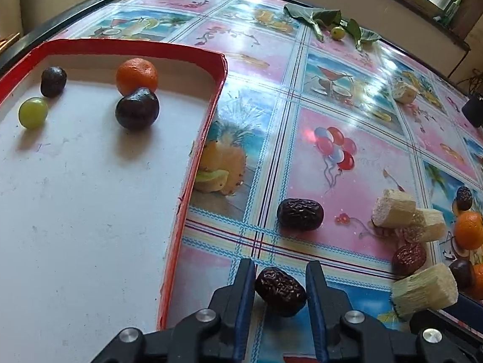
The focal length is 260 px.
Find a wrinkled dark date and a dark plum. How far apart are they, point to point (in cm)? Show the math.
Wrinkled dark date: pixel (281, 291), depth ≈ 11.3 cm
Dark plum: pixel (137, 108), depth ≈ 13.2 cm
Gap across the image ≈ 13.0 cm
Depth gap = 13.2 − 11.3 = 1.9 cm
Straight-line distance = √(gap across the image² + depth gap²) = √(13.0² + 1.9²) = 13.1 cm
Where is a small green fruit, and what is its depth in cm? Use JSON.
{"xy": [336, 28], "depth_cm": 35.0}
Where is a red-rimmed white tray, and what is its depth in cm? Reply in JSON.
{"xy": [196, 151], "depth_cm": 14.4}
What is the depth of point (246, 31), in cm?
28.4
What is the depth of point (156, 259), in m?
0.116
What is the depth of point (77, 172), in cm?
12.1
